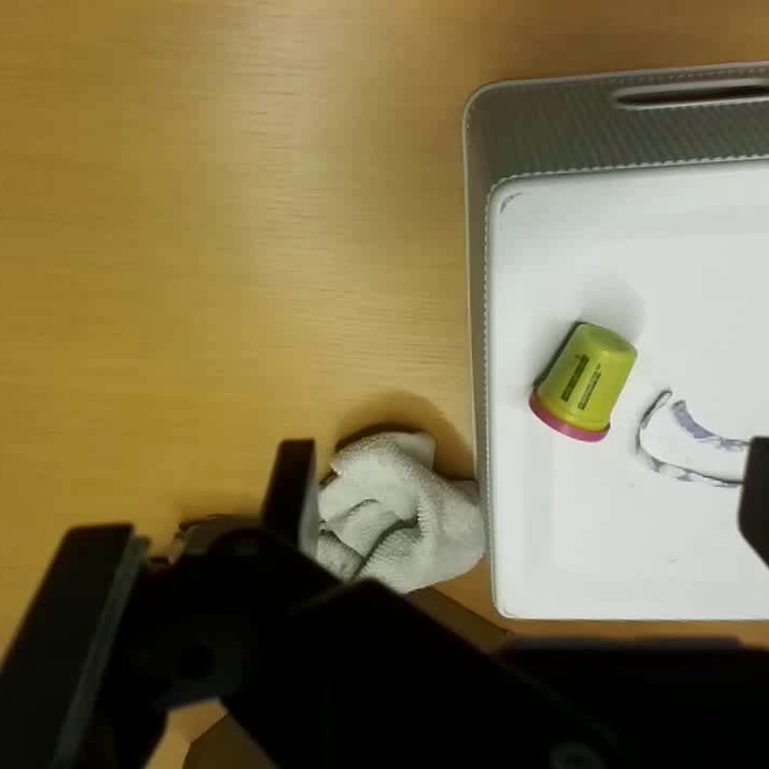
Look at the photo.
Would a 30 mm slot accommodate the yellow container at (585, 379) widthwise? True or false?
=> false
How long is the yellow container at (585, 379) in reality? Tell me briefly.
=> The real-world length of the yellow container at (585, 379) comes to approximately 66 mm.
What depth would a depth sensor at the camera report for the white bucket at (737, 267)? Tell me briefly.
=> In camera coordinates, the white bucket at (737, 267) has a depth of 438 mm.
